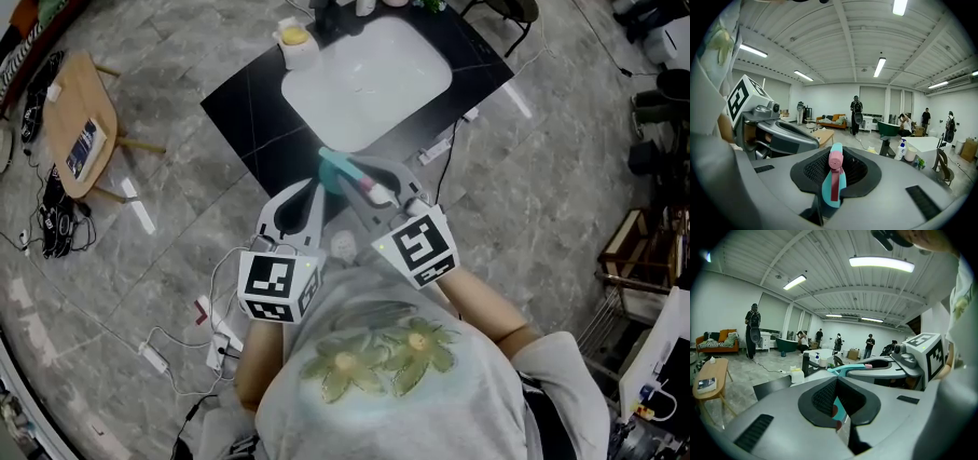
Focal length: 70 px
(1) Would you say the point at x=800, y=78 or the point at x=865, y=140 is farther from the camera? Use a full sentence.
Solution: From the camera's viewpoint, the farther of the point at x=800, y=78 and the point at x=865, y=140 is the point at x=800, y=78.
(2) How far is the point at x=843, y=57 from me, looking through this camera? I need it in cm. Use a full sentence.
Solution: The point at x=843, y=57 lies at roughly 187 centimetres from the camera.
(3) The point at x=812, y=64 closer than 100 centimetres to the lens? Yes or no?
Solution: No
